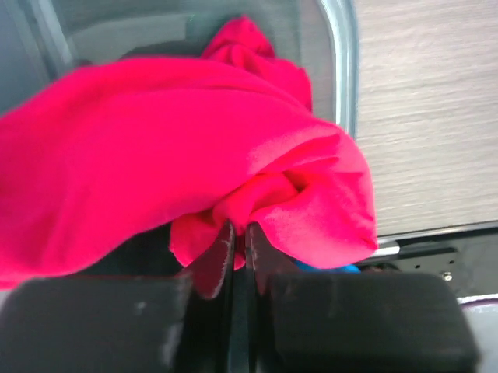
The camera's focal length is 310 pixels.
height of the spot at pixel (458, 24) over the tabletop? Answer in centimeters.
0.0 cm
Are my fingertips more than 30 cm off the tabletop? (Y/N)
N
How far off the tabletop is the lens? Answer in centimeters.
25.4 cm
